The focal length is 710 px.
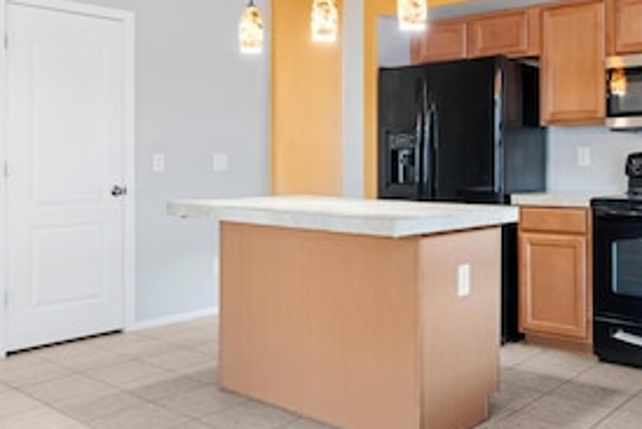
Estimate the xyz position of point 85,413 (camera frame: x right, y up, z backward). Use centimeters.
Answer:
(-104, -88, -330)

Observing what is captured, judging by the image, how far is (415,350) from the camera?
2716 mm

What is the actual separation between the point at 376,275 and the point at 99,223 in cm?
237

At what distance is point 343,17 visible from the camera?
6178 mm

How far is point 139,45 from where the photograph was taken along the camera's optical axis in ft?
15.3

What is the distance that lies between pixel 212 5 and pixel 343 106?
1562 millimetres

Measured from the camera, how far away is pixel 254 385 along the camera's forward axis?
3402 mm

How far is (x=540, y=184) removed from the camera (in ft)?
15.4

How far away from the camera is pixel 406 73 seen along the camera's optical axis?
15.4 ft

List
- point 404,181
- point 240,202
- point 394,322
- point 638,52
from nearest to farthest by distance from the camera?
point 394,322 < point 240,202 < point 638,52 < point 404,181

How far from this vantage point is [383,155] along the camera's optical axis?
487 centimetres

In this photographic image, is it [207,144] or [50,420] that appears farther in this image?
[207,144]

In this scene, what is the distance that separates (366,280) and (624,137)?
244cm

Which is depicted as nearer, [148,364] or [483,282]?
[483,282]

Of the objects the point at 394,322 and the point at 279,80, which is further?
the point at 279,80

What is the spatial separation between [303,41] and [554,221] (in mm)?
2625

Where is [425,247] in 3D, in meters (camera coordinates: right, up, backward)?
(0.40, -0.12, -2.70)

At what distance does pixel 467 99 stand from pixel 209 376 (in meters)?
2.24

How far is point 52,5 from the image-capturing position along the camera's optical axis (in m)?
4.23

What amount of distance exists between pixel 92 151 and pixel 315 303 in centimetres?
213

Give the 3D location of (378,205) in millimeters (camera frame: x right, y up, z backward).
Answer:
(260, 49, -3161)

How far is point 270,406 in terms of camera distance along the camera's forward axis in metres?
3.32

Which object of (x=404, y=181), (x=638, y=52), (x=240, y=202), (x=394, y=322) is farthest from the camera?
(x=404, y=181)
